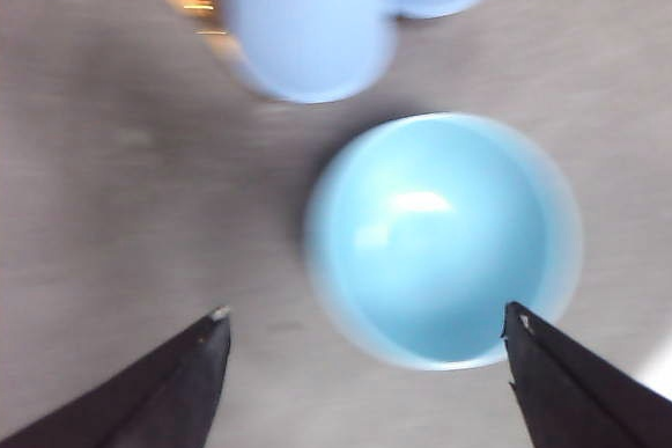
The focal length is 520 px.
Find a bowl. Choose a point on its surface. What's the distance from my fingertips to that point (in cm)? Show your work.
Where the fingertips would meet: pixel (372, 321), depth ≈ 12.3 cm
Bowl: pixel (443, 220), depth ≈ 30.7 cm
Forward = object depth − fingertip depth = 30.7 − 12.3 = 18.4 cm
Right of the fingertips ≈ 4.3 cm
Down from the fingertips ≈ -1.5 cm
Straight-line distance = √(forward² + right² + down²) = √(18.4² + 4.3² + (-1.5)²) = 19.0 cm
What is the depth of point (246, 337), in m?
0.283
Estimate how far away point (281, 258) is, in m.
0.297
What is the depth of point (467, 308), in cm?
28.4
